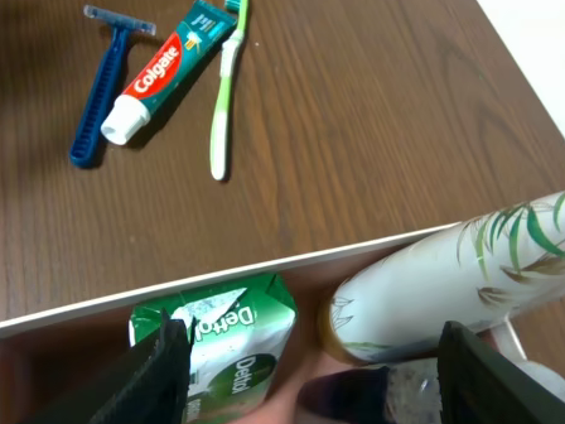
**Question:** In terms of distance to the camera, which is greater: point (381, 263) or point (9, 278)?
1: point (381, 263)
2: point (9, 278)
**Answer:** 2

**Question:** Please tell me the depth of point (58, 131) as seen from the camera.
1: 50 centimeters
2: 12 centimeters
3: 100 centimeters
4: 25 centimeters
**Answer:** 4

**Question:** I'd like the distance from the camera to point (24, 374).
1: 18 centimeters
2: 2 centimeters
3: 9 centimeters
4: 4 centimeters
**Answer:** 1

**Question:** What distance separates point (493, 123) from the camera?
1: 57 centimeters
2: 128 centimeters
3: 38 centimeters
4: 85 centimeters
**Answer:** 3

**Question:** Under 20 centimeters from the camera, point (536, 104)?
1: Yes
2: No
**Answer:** 2

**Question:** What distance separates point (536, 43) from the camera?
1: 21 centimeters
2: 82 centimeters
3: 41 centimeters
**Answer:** 3

